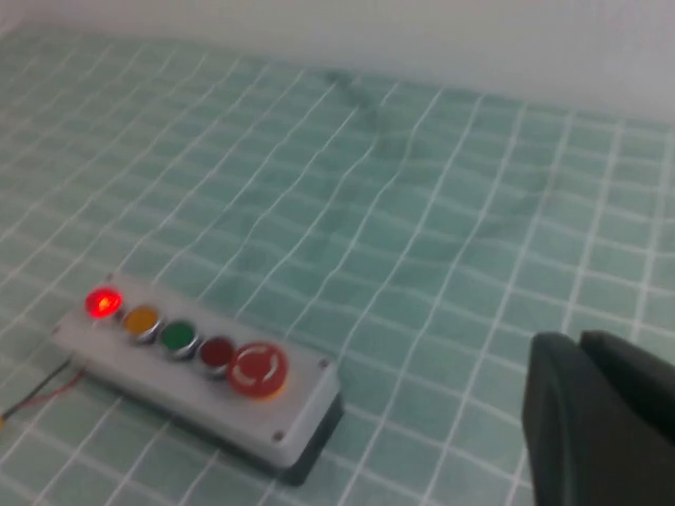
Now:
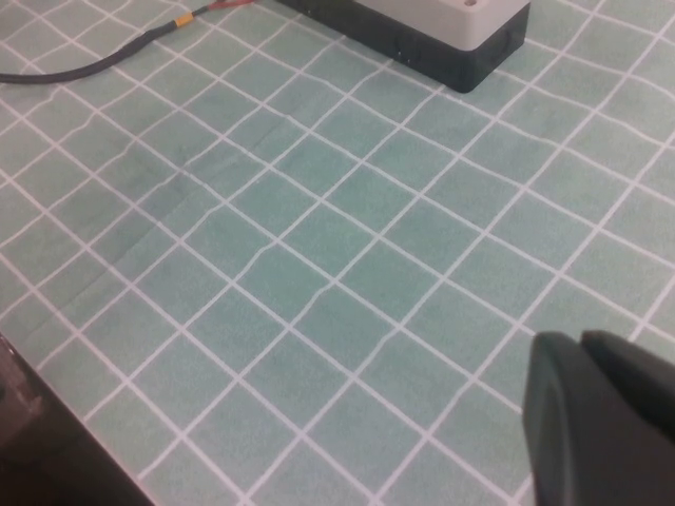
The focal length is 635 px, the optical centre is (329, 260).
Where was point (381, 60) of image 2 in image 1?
[209, 451]
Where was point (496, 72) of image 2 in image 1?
[323, 455]
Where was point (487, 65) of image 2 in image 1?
[312, 455]
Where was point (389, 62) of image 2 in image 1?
[217, 453]
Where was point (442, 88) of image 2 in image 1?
[274, 482]
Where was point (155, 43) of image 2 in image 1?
out of view
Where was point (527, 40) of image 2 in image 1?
[347, 407]
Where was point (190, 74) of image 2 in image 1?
[4, 500]
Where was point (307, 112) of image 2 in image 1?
out of view
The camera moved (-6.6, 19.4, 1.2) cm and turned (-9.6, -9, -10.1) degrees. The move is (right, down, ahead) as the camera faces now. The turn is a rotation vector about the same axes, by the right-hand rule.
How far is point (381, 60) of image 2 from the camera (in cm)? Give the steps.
Match in image 1: (209, 451)
Lens distortion: small
Corrected for the turn = (209, 451) rotated by (9.6, 9, 10.1) degrees = (291, 323)
Disparity in y = 323 - 60 = 263 px
Pixels from centre = 323 - 260 = 63 px
Depth = (focal length * move down - pixels from centre * move ahead) / disparity = (635 * 19.4 - 63 * 1.2) / 263 = (12319 - 75.6) / 263 = 12243.4 / 263 = 46.6 cm
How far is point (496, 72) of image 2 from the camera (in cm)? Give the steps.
Match in image 1: (323, 455)
Lens distortion: small
Corrected for the turn = (323, 455) rotated by (9.6, 9, 10.1) degrees = (397, 349)
Disparity in y = 349 - 72 = 277 px
Pixels from centre = 349 - 260 = 89 px
Depth = (focal length * move down - pixels from centre * move ahead) / disparity = (635 * 19.4 - 89 * 1.2) / 277 = (12319 - 106.8) / 277 = 12212.2 / 277 = 44.1 cm
